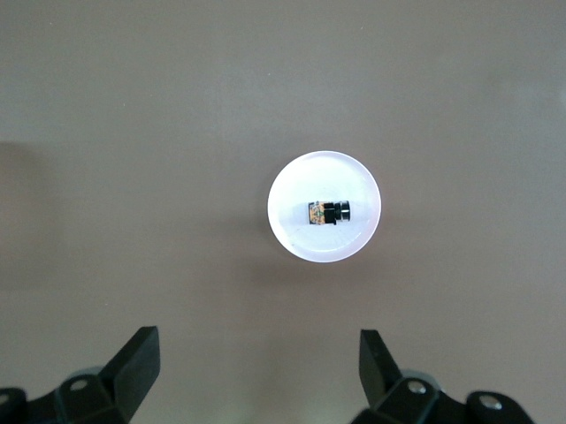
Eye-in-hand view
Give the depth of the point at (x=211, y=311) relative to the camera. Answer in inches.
around 24.0 in

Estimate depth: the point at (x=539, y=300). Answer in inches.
around 23.6 in

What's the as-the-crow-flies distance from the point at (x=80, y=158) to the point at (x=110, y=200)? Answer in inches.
around 3.3 in

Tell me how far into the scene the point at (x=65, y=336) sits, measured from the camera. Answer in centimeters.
around 62.1 cm

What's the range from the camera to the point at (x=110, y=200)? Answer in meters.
around 0.578 m

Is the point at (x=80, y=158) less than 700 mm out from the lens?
yes

